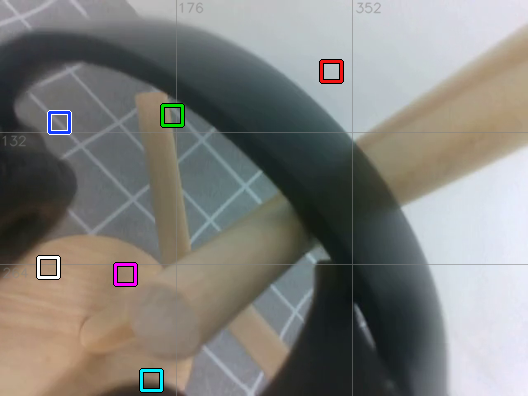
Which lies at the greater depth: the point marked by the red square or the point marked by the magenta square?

The point marked by the red square.

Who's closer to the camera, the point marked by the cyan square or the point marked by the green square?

The point marked by the cyan square.

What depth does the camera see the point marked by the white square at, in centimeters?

27.3 cm.

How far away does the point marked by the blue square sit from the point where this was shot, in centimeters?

34.4 cm.

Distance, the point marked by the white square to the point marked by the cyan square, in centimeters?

8.4 cm.

